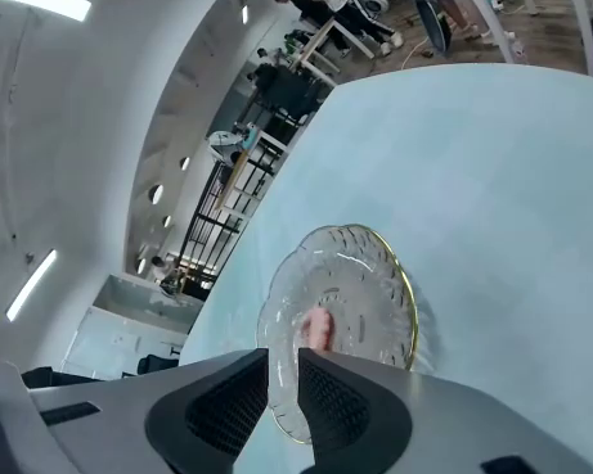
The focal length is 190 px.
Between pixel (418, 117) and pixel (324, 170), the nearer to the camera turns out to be pixel (418, 117).
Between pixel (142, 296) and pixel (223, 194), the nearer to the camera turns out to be pixel (223, 194).
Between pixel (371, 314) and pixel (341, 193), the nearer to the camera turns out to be pixel (371, 314).
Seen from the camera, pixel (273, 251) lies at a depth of 0.290 m.
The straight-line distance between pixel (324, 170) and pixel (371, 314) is 0.199 m.
